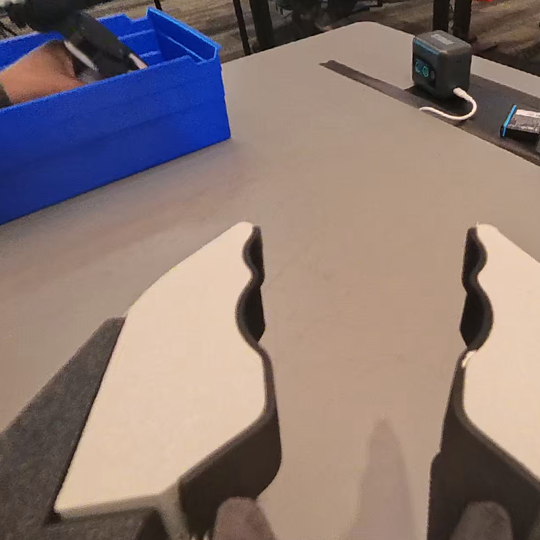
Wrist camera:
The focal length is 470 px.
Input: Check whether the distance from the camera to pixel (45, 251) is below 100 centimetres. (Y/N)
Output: Y
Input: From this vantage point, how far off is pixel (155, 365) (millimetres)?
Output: 86 millimetres
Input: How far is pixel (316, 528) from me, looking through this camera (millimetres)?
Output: 241 millimetres
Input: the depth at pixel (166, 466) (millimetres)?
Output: 69 millimetres
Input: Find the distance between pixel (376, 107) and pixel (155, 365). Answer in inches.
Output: 21.6 inches
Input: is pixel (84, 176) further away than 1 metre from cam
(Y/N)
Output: N
